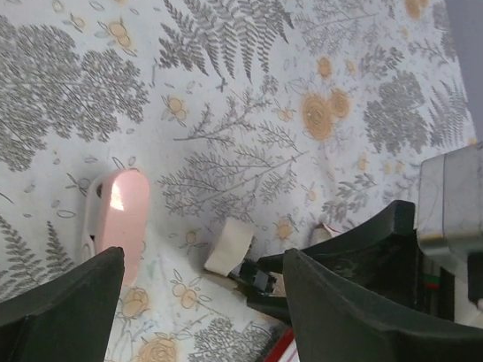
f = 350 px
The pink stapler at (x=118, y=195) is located 2.2 inches from the end effector's fingertips.
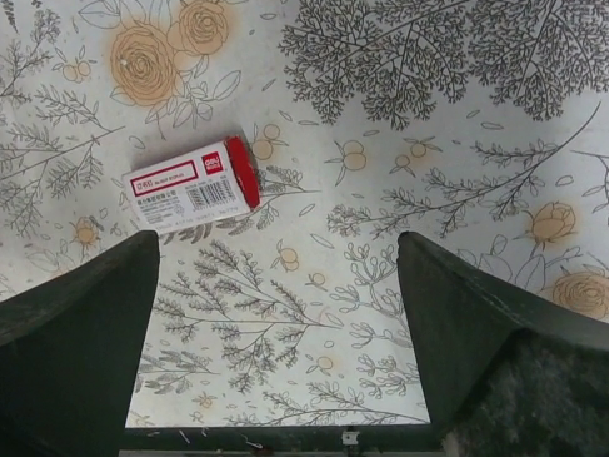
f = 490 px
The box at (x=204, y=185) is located 4.2 inches from the end effector's fingertips.
